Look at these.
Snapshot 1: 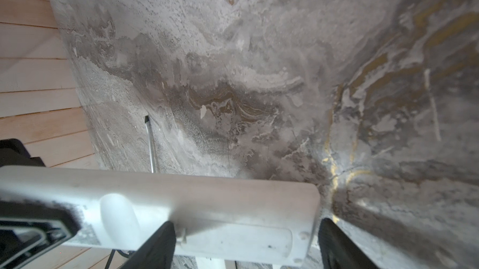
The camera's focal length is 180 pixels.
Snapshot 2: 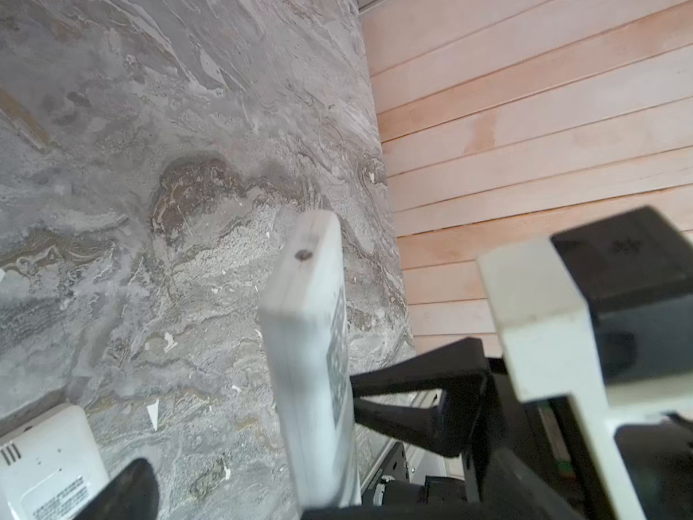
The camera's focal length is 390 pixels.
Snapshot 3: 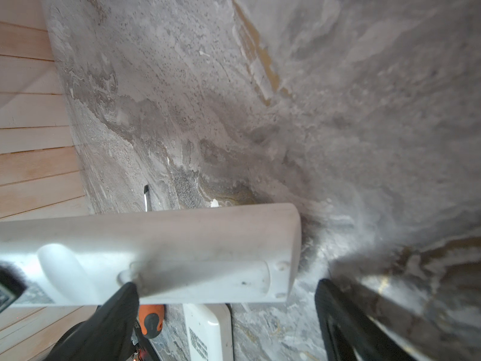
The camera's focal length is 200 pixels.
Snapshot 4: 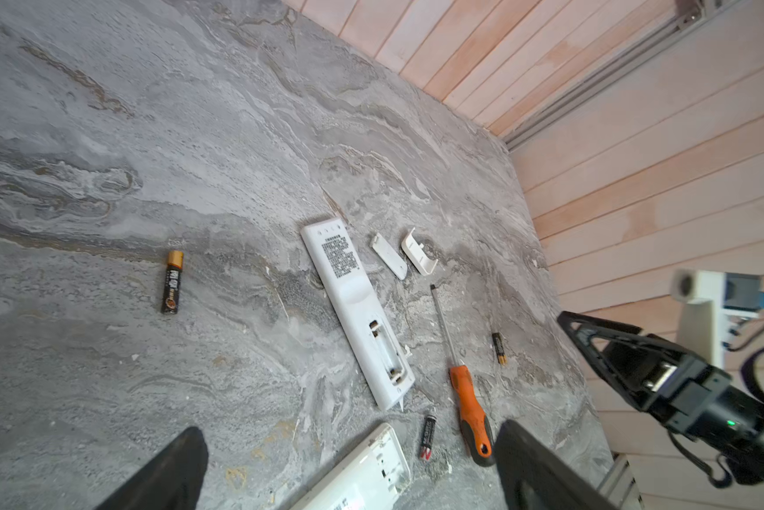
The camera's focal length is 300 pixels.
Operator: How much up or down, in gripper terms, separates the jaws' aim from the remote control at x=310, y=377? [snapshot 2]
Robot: 10 mm up.
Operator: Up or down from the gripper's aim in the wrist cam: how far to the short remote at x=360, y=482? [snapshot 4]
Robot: 161 mm down.
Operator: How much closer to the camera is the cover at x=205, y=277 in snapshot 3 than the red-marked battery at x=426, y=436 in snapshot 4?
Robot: 220 mm.
